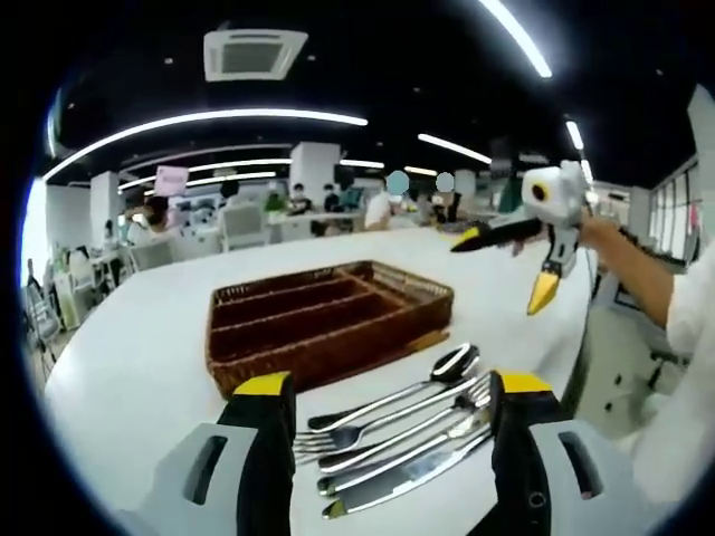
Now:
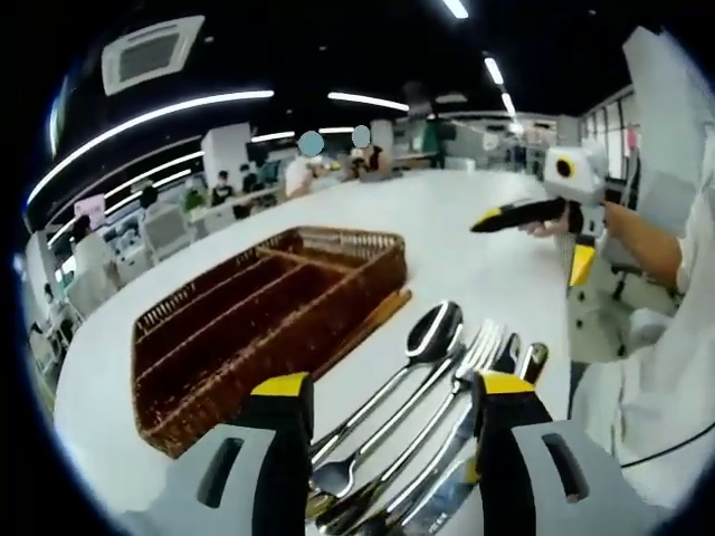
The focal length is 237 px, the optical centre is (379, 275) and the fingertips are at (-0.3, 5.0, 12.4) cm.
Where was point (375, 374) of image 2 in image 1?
[401, 379]
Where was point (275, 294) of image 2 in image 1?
[341, 308]
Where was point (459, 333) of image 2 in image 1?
[472, 367]
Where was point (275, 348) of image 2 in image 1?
[332, 345]
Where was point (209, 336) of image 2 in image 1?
[279, 322]
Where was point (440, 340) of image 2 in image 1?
[457, 368]
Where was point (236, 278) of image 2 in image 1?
[312, 287]
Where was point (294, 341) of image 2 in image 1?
[348, 344]
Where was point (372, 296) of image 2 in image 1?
[418, 329]
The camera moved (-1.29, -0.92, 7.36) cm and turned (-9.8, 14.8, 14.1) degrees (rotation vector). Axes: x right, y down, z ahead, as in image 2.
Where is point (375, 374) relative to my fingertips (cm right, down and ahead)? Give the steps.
Match in image 1: (401, 379)
Lens distortion: too large to triangulate
Depth by eye ≈ 18.1 cm
Right of the camera ≈ -0.3 cm
Down from the camera ≈ 8.0 cm
From the fingertips = (right, down, depth) - fingertips = (-0.3, 8.0, 18.1) - (-0.3, 5.0, 12.4) = (0.0, 3.0, 5.7) cm
If I closed now, would that point be between the fingertips? no
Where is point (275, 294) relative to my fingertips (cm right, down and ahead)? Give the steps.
Match in image 1: (341, 308)
Lens distortion: small
Corrected for the turn = (341, 308) rotated by (9.8, -14.8, -14.1) degrees = (280, 285)
Shift in y = 285 - 294 = -9 px, too small to triangulate
Depth by eye ≈ 24.5 cm
Right of the camera ≈ -11.6 cm
Down from the camera ≈ 2.1 cm
From the fingertips = (right, down, depth) - fingertips = (-11.6, 2.1, 24.5) - (-0.3, 5.0, 12.4) = (-11.3, -2.9, 12.1) cm
If I closed now, would that point be between the fingertips? no
